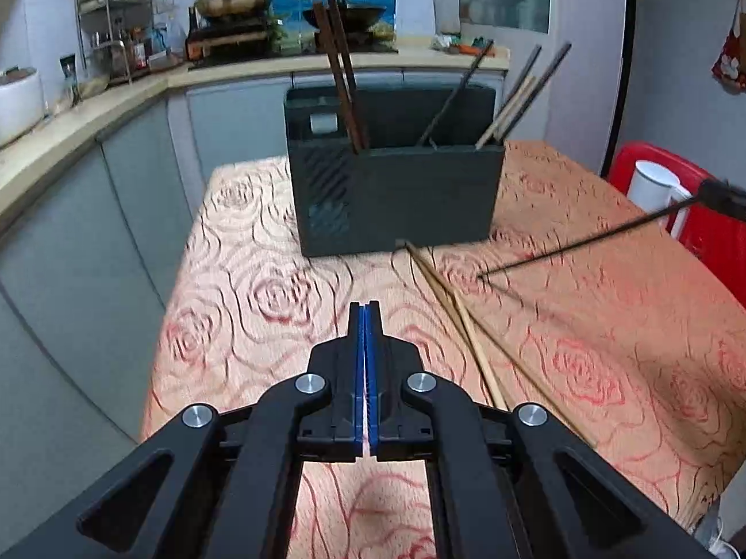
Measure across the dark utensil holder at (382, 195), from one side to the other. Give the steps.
Physical span: about 15.1 cm
Edge pixels: (391, 87), (402, 238)
Apparent span = sqrt((402 - 391)^2 + (238 - 87)^2) = 151 px
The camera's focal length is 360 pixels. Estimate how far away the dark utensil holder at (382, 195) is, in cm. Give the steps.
Depth = focal length * physical span / apparent span = 360 * 15.1 / 151 = 36.0 cm
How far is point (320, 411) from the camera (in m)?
0.072
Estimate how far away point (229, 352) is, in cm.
26.4
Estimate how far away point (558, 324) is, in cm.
27.6
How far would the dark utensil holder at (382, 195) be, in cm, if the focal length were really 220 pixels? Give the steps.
Depth = focal length * physical span / apparent span = 220 * 15.1 / 151 = 22.0 cm
